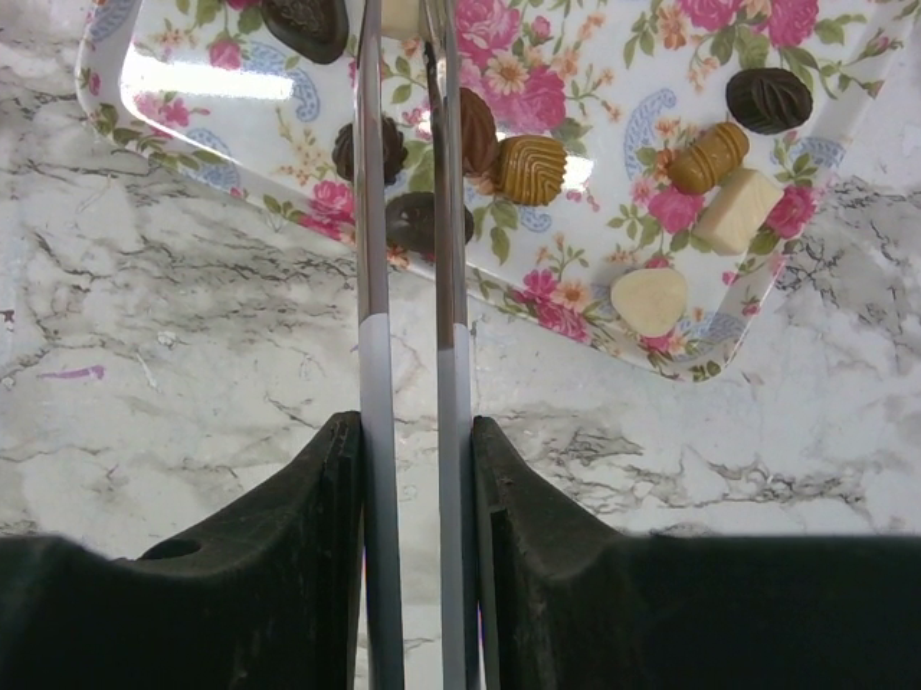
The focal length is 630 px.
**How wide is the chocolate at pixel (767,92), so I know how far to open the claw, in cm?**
Best guess: 3 cm.

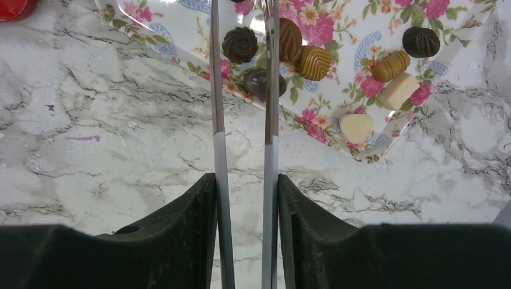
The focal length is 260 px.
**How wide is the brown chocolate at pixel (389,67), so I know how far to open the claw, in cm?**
Best guess: 2 cm.

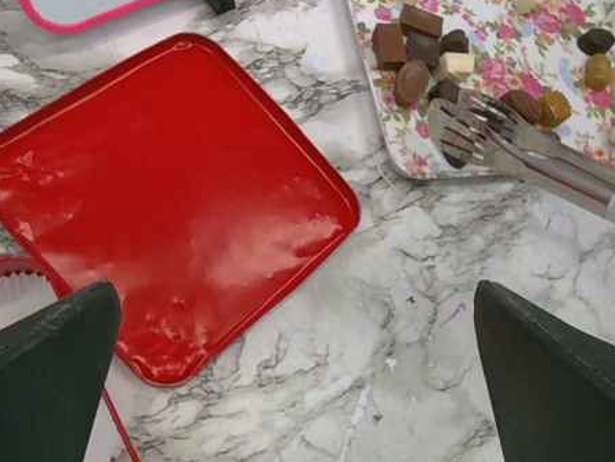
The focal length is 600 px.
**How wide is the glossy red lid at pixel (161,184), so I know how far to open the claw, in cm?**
Best guess: 19 cm.

